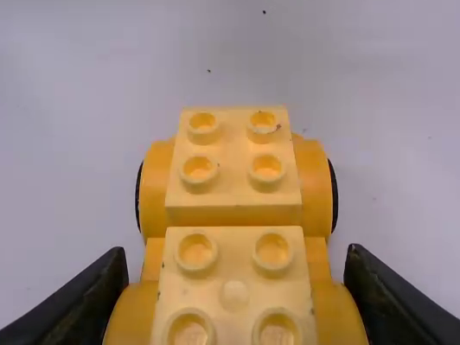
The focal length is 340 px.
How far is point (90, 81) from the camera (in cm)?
18.2
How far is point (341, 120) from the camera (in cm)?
15.6
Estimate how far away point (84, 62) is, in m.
0.194
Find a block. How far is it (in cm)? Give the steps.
Position in the image: (235, 288)
Endpoints: (158, 285), (309, 285)
Size in pixels = 309 - 158 = 151 px
Actual size ≈ 3.1 cm
Depth = focal length × actual size / size in pixels = 340 × 3.1 / 151 = 7.0 cm
